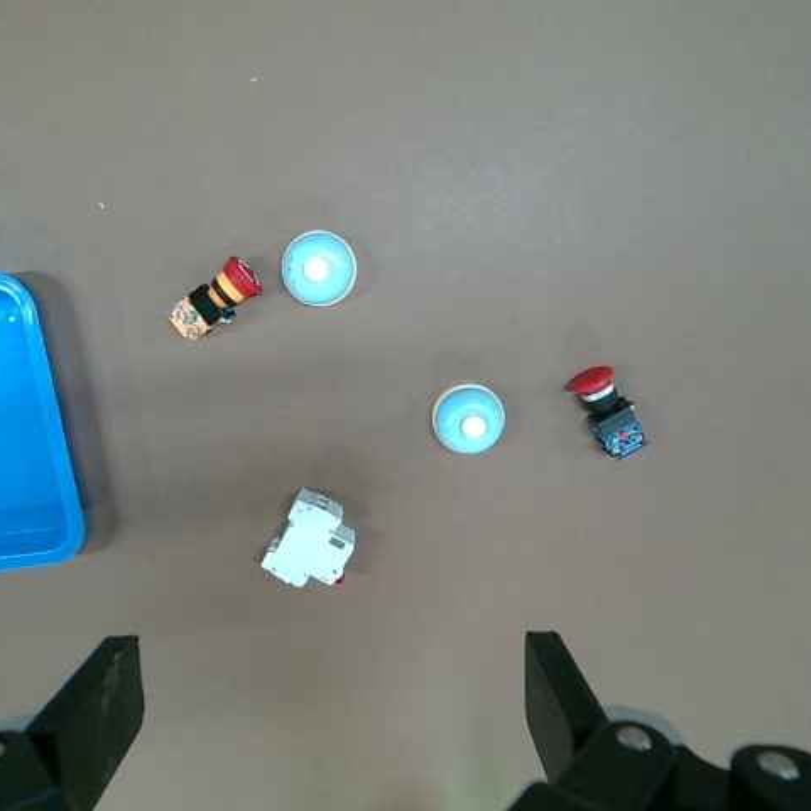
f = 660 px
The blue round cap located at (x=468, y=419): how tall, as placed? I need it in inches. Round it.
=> 1 in
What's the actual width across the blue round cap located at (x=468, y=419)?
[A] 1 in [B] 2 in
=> B
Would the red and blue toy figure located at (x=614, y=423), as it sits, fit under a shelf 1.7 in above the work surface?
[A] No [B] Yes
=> B
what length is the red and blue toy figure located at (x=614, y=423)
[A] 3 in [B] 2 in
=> A
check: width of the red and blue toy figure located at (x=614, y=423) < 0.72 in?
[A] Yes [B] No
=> B
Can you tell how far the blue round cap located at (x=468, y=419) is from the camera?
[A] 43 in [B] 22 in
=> B
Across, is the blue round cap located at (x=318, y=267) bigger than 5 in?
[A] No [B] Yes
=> A
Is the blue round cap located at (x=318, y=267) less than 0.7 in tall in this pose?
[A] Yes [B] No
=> B
